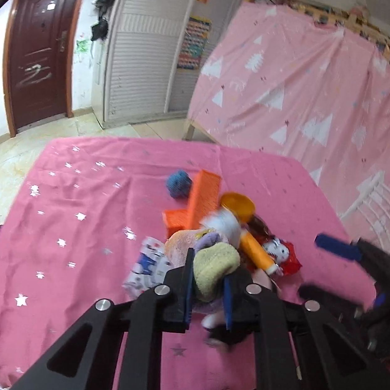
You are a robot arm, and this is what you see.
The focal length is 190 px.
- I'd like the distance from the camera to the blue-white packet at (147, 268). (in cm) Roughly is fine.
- Close to 15 cm.
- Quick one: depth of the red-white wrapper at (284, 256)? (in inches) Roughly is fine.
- I'd say 7 in.
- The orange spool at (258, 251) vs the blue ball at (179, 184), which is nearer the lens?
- The orange spool is the nearer one.
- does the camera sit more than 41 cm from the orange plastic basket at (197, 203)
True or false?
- False.
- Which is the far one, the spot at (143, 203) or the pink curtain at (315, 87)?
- The pink curtain at (315, 87) is deeper.
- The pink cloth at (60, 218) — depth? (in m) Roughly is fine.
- I'd say 0.19 m.
